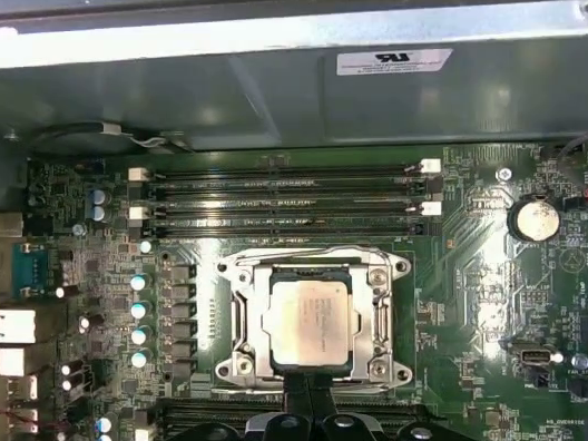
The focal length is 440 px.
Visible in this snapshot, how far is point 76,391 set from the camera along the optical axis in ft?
0.785

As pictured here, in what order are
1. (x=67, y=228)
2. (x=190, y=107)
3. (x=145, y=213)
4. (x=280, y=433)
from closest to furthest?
(x=280, y=433), (x=190, y=107), (x=145, y=213), (x=67, y=228)

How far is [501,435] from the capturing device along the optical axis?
226 millimetres

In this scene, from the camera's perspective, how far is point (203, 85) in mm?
141

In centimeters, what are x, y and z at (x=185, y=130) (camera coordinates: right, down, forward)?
(-5.1, -4.2, 20.7)

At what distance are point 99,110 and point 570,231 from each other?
228mm

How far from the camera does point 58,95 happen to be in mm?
149

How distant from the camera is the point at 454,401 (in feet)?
0.747

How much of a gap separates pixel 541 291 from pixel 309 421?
0.536ft

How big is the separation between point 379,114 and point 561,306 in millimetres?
140

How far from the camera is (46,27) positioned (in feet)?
0.296

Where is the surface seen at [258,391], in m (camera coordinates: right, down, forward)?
(-0.019, 0.091, 0.233)

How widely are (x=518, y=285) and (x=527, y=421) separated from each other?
0.069 metres

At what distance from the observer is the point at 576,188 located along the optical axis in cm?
22.5

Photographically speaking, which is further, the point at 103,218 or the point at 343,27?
the point at 103,218

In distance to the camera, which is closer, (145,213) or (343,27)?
(343,27)

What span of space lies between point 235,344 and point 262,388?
2.7 cm

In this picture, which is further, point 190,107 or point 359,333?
point 359,333

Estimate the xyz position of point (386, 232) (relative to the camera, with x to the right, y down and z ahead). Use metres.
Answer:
(0.048, 0.006, 0.230)

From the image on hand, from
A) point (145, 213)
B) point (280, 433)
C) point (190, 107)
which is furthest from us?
point (145, 213)

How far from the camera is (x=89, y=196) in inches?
9.60

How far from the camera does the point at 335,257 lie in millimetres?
230

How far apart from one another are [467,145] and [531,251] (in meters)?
0.063
